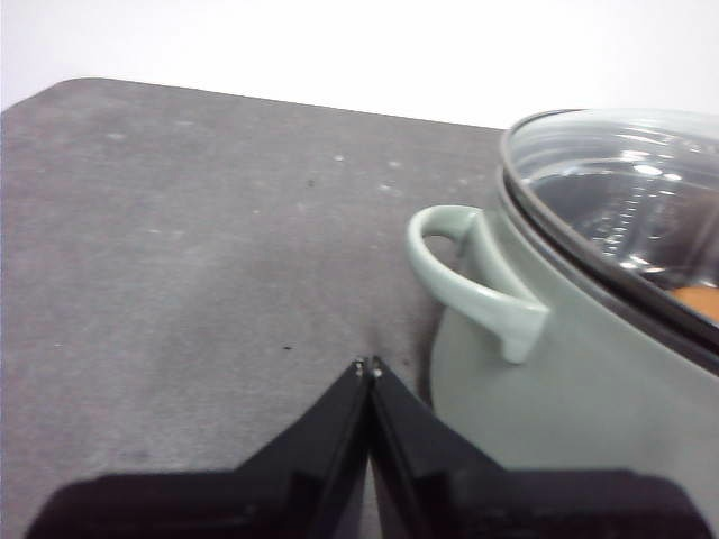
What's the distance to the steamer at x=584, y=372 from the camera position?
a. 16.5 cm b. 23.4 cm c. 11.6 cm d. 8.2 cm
a
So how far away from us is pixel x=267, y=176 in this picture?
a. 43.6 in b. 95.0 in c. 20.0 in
c
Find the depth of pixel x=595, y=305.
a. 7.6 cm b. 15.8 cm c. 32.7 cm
b
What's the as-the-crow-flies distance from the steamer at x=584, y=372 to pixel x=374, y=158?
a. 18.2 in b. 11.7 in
a
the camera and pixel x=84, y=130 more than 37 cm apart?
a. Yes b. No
a
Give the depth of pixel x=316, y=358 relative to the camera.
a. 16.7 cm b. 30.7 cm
b
